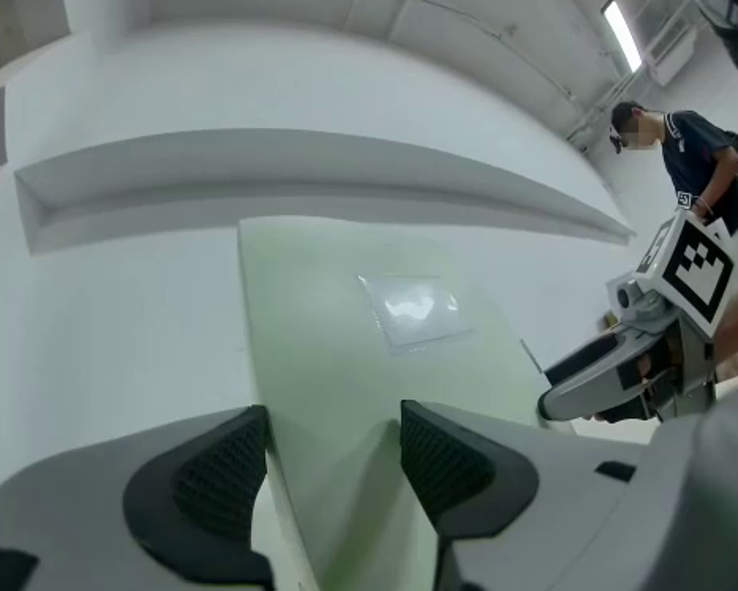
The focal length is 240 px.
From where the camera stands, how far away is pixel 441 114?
75.8 cm

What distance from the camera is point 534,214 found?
3.633 feet

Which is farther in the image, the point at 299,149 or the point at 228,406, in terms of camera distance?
the point at 299,149

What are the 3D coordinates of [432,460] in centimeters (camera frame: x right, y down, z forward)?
(2.7, 6.7, 8.7)

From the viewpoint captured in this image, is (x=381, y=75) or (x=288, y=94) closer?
(x=288, y=94)

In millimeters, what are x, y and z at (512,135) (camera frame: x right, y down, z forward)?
(766, -805, 1015)

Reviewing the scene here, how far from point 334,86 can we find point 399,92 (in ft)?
0.907

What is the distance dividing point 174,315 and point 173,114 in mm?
455

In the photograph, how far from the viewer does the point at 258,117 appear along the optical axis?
1.370 feet

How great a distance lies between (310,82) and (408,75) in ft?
2.050

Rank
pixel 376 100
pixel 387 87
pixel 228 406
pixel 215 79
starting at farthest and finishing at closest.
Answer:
1. pixel 387 87
2. pixel 376 100
3. pixel 215 79
4. pixel 228 406

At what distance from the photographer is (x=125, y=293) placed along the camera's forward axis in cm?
33.0

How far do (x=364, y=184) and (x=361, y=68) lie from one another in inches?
22.73

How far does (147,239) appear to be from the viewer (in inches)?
15.06

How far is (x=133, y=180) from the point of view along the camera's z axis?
0.371 metres

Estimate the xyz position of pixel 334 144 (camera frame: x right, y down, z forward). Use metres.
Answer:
(-0.076, -0.369, 0.516)

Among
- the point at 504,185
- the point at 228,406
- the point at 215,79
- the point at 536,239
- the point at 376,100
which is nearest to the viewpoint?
the point at 228,406

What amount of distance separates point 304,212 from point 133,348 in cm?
48.3

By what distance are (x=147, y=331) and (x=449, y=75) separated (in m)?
1.909

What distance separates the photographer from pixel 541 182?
89.7 cm

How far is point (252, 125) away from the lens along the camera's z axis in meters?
0.402

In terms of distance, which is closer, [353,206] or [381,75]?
[353,206]

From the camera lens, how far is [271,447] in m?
0.101
